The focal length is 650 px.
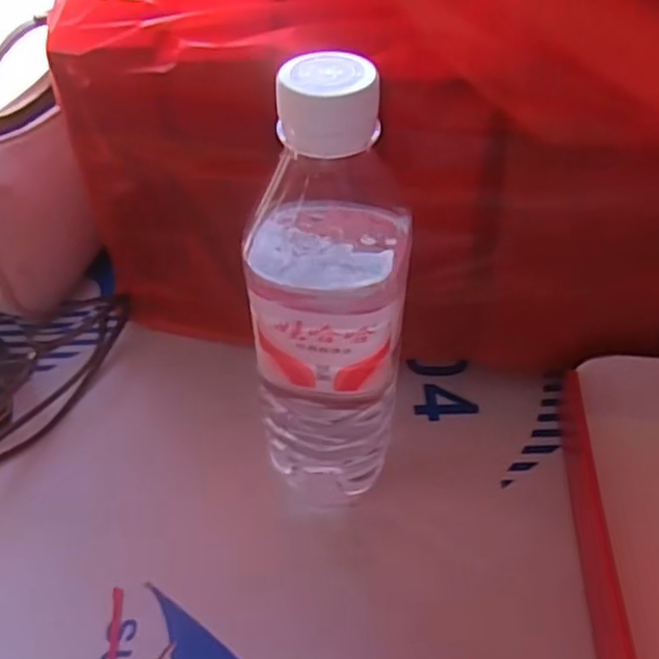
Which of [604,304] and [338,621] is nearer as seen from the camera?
[338,621]

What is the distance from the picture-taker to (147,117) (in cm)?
33.6

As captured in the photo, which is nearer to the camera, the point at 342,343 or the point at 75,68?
the point at 342,343

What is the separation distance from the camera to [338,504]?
13.54 inches

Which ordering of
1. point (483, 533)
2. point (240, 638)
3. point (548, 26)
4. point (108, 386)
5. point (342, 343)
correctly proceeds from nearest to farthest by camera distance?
1. point (342, 343)
2. point (548, 26)
3. point (240, 638)
4. point (483, 533)
5. point (108, 386)

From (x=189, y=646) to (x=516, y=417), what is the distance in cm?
21.6

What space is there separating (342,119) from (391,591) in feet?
0.74

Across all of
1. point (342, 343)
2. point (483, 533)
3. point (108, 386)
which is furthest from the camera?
point (108, 386)

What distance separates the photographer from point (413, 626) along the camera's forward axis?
0.31 metres

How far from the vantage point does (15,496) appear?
355 mm

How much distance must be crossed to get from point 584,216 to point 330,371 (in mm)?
160

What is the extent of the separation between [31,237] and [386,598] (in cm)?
30.2

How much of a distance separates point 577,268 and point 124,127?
246mm

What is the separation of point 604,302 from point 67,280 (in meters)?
0.34

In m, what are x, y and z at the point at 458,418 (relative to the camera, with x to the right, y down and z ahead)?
(0.077, 0.053, 0.388)

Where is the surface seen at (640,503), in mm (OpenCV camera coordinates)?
(172, 96, 362)

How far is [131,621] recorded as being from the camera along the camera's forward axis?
307 mm

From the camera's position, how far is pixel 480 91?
29.4cm

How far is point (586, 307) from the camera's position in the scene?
34.7 cm

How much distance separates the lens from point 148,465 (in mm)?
364

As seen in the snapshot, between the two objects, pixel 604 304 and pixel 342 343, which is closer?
pixel 342 343

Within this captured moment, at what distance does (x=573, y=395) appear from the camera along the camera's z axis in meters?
0.36

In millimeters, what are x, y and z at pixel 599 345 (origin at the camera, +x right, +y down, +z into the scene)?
(147, 9, 357)
